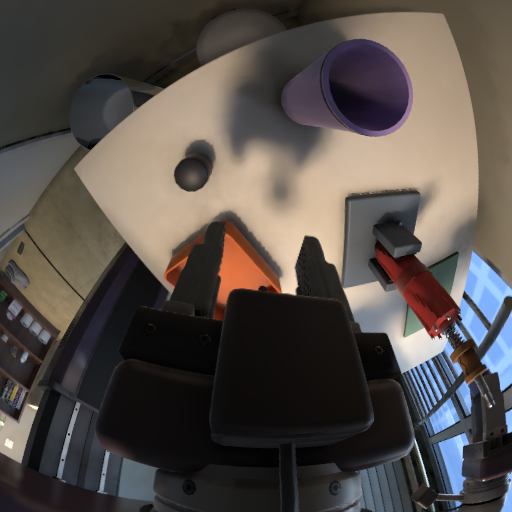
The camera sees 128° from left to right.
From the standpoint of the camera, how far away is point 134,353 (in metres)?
0.06

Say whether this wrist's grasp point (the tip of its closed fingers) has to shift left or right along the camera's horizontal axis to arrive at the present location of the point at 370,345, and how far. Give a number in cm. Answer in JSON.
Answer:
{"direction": "right", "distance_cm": 3.7}

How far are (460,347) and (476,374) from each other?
1.23 inches

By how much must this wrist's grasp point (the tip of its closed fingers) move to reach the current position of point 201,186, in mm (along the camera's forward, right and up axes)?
(57, -58, 62)

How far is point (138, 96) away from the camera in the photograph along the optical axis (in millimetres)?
401

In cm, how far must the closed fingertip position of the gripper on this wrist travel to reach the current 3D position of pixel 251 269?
16.7

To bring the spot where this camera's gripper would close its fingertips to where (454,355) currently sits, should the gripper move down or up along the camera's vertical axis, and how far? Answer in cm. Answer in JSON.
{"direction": "down", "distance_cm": 9.7}

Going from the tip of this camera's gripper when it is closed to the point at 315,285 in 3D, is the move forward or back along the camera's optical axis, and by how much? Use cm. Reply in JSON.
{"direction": "back", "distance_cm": 4.6}

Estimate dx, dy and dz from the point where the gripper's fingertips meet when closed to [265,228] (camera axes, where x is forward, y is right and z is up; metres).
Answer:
(0.134, 0.008, 0.028)

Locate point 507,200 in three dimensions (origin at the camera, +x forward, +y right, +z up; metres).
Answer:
(0.235, 0.478, 0.105)

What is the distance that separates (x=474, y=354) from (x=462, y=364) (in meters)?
0.01

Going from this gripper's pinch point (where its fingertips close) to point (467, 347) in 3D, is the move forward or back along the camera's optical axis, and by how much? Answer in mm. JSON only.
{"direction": "back", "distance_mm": 29}

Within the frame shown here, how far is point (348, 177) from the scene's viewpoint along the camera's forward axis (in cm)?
25.7

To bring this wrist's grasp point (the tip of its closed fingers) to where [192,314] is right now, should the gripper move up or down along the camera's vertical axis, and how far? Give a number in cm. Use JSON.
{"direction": "down", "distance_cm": 3.0}

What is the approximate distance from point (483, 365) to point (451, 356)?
3.6 cm

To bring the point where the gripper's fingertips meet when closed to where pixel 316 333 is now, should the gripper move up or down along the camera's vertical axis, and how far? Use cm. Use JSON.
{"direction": "down", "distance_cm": 2.4}

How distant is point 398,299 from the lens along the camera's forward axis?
1.278 feet

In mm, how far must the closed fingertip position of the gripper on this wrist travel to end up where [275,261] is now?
166

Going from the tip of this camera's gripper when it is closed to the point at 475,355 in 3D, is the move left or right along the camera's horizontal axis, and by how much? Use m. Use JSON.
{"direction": "right", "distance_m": 0.191}

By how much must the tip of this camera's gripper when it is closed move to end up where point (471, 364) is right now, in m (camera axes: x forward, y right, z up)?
(-0.039, 0.183, -0.101)
